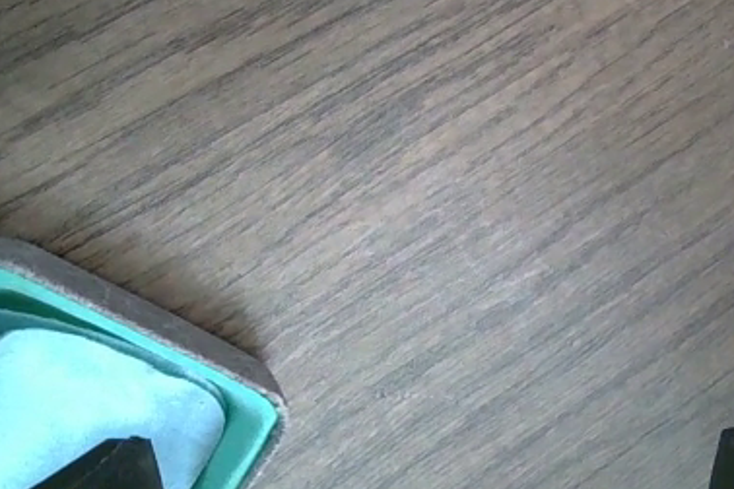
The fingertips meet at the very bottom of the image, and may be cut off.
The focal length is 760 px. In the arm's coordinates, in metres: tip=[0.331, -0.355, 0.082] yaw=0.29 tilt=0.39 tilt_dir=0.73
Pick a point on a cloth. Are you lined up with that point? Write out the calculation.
Cloth: pixel (33, 398)
Going straight down, the gripper lands at: (316, 280)
Offset right in the picture ≈ -0.053 m
Offset up in the picture ≈ -0.005 m
Picture right, in the arm's axes = (cos(yaw), sin(yaw)) = (cos(0.29), sin(0.29)) = (0.958, 0.286)
Picture up, in the arm's axes = (-sin(yaw), cos(yaw)) = (-0.286, 0.958)
Move = offset right × picture right + offset up × picture up = -0.053 × (0.958, 0.286) + (-0.005) × (-0.286, 0.958) = (-0.049, -0.020) m
Target = tip + move = (0.331, -0.355) + (-0.049, -0.020) = (0.282, -0.375) m
Distance to move = √((-0.049)² + (-0.020)²) = 0.053 m
Lined up (within 0.02 m)? 0.053 ≥ 0.02, so no
